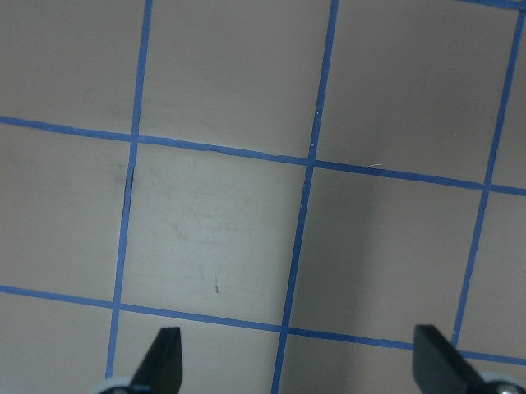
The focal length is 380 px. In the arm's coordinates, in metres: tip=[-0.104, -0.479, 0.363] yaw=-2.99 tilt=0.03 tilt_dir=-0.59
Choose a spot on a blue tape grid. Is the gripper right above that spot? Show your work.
Blue tape grid: at (134, 139)
Going straight down, the gripper lands at: (279, 216)
Offset right in the picture ≈ -0.197 m
Offset up in the picture ≈ 0.107 m
Picture right, in the arm's axes = (cos(yaw), sin(yaw)) = (cos(-2.99), sin(-2.99)) = (-0.989, -0.151)
Picture up, in the arm's axes = (-sin(yaw), cos(yaw)) = (0.151, -0.989)
Move = offset right × picture right + offset up × picture up = -0.197 × (-0.989, -0.151) + 0.107 × (0.151, -0.989) = (0.211, -0.076) m
Goal = tip + move = (-0.104, -0.479) + (0.211, -0.076) = (0.107, -0.555) m
Distance to move = √(0.211² + (-0.076)²) = 0.224 m
Lined up (within 0.02 m)? 0.224 ≥ 0.02, so no
